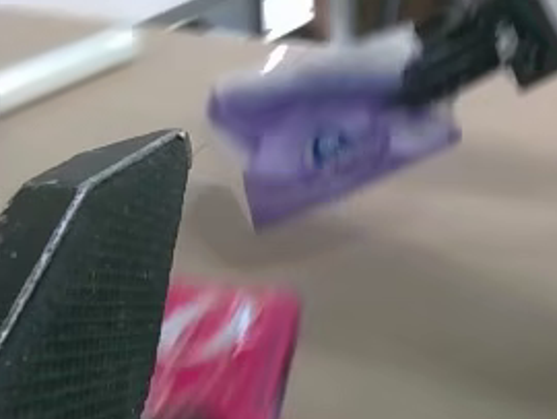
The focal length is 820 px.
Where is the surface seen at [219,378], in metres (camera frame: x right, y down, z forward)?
(-0.019, 0.056, 0.290)

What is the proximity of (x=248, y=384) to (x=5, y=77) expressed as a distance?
38.7 cm

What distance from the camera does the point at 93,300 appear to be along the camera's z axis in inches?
3.01

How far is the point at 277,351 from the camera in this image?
0.300 metres

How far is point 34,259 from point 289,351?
0.800ft

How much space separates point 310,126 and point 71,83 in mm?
255

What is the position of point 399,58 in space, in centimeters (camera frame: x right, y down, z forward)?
(6.4, -8.0, 42.5)

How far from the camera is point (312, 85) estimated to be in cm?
44.3

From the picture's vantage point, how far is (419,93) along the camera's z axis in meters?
0.421

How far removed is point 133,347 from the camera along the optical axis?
8.5 centimetres

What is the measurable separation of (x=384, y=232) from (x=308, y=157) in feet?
0.191

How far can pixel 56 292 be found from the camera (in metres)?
0.070

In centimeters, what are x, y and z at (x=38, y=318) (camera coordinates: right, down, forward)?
(-1.8, 0.8, 6.8)

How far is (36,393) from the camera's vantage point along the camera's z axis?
0.068m

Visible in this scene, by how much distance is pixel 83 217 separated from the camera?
75 mm

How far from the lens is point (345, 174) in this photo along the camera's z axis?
447 mm
